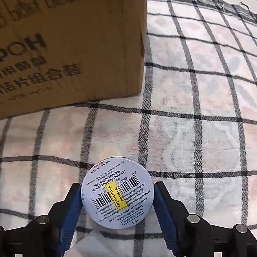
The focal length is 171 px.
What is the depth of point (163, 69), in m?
0.17
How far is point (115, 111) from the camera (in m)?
0.16
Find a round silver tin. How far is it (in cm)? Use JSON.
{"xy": [118, 194], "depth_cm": 10.5}
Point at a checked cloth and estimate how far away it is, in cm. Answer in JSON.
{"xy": [225, 118], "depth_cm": 15.2}
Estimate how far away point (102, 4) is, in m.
0.06
